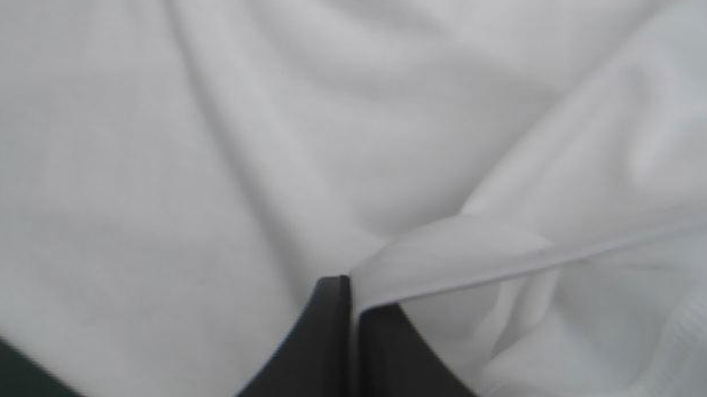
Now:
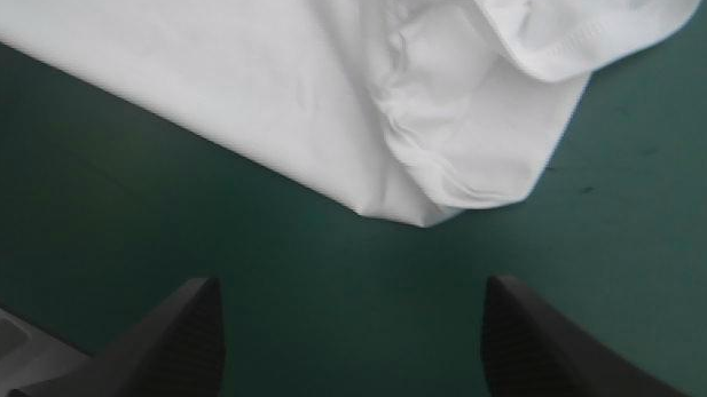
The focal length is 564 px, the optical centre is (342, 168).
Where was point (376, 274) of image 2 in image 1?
out of view
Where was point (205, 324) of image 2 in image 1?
on the gripper
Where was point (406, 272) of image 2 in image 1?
out of view
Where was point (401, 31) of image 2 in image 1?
hidden
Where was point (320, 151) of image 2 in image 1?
out of view
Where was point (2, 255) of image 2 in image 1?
out of view
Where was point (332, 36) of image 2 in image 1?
hidden
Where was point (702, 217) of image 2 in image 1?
out of view
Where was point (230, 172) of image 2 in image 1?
out of view
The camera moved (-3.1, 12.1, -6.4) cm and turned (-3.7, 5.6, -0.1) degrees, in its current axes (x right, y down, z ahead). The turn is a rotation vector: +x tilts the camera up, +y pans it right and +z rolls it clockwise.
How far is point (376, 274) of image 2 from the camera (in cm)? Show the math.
Same point in image 1: out of view, so can't triangulate
Depth by eye ~ 28.2 cm
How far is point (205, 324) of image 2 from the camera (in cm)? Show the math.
Same point in image 1: it moves with the camera, so can't triangulate
Depth by eye ~ 10.8 cm
